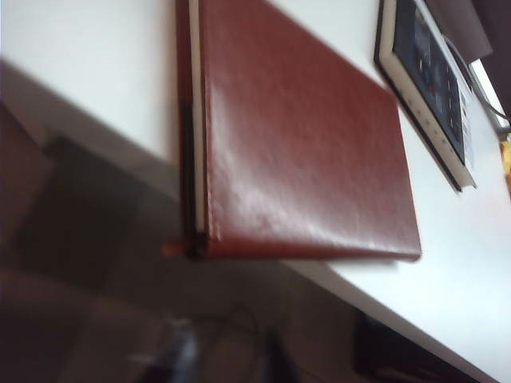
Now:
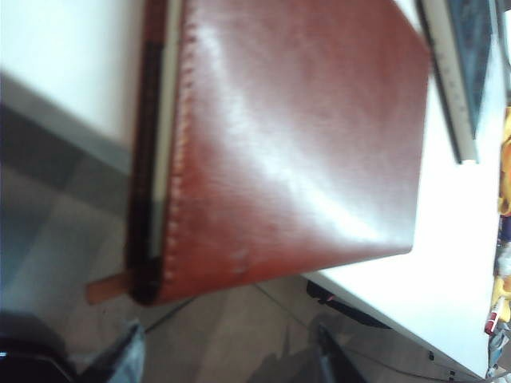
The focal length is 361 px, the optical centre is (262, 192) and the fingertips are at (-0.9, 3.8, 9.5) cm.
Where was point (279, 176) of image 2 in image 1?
[279, 182]
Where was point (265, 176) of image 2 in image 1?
[269, 181]
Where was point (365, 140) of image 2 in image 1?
[347, 158]
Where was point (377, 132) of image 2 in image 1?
[356, 153]
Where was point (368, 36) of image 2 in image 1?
[334, 87]
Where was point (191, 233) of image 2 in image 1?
[223, 210]
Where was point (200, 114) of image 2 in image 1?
[220, 141]
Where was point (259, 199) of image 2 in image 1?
[268, 196]
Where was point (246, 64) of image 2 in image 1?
[245, 108]
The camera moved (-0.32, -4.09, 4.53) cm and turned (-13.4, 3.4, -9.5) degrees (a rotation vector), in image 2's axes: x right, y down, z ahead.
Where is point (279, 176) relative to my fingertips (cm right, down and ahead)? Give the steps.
Match in image 1: (279, 182)
Lens distortion: small
Without the rotation = (279, 182) rotated by (13.4, -3.4, 9.5) degrees = (266, 97)
Disparity in y = 97 - 176 = -79 px
Pixels from centre = 97 - 192 = -95 px
Depth = (focal length * move down - pixels from centre * move ahead) / disparity = (361 * (-4.09) - (-95) * 4.53) / (-79) = (-1476.49 - (-430.35)) / (-79) = -1046.14 / (-79) = 13.2 cm
Right of the camera = (x - centre x) * depth / focal length = (279 - 262) * 13.2 / 361 = 0.6 cm
Down from the camera = (y - centre y) * depth / focal length = (176 - 192) * 13.2 / 361 = -0.6 cm
From the fingertips = (right, down, depth) - fingertips = (0.6, -0.6, 13.2) - (-0.9, 3.8, 9.5) = (1.5, -4.4, 3.7) cm
Between the fingers? no
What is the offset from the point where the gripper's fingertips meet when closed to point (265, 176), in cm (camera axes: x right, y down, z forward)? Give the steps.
Match in image 1: (269, 181)
Lens distortion: small
Without the rotation = (269, 181) rotated by (13.4, -3.4, 9.5) degrees = (256, 94)
Disparity in y = 94 - 176 = -82 px
Pixels from centre = 94 - 192 = -98 px
Depth = (focal length * move down - pixels from centre * move ahead) / disparity = (361 * (-4.09) - (-98) * 4.53) / (-82) = (-1476.49 - (-443.94)) / (-82) = -1032.55 / (-82) = 12.6 cm
Right of the camera = (x - centre x) * depth / focal length = (265 - 262) * 12.6 / 361 = 0.1 cm
Down from the camera = (y - centre y) * depth / focal length = (176 - 192) * 12.6 / 361 = -0.6 cm
From the fingertips = (right, down, depth) - fingertips = (0.1, -0.6, 12.6) - (-0.9, 3.8, 9.5) = (1.0, -4.4, 3.1) cm
Between the fingers? no
